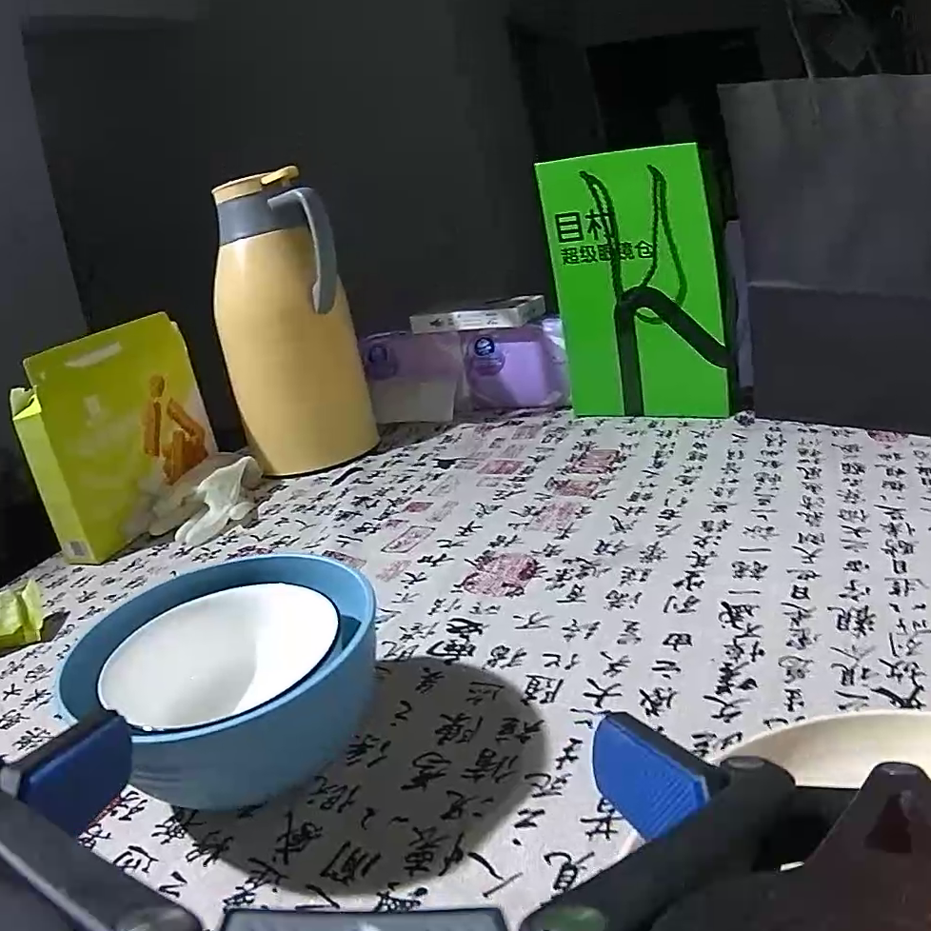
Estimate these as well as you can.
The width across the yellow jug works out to 14 cm.
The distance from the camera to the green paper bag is 61 cm.
